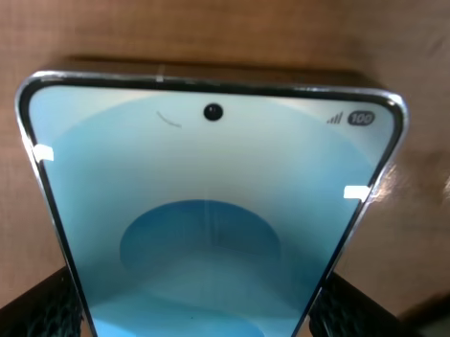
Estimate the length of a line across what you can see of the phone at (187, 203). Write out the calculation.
Physical span: about 6.9 cm
Opposite edges: (48, 203), (367, 203)
Span in the image = 367 - 48 = 319 px
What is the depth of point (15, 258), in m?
0.102
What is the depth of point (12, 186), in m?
0.081
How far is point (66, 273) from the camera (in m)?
0.084
